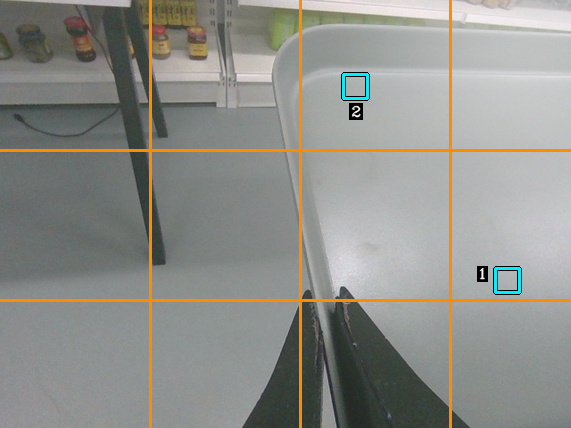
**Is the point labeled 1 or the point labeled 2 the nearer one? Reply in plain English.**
In this photo, of the point labeled 1 and the point labeled 2, the one closer to the camera is the point labeled 1.

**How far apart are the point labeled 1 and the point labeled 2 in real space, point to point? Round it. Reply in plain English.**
Taking depth into account, the point labeled 1 and the point labeled 2 are 9 cm apart.

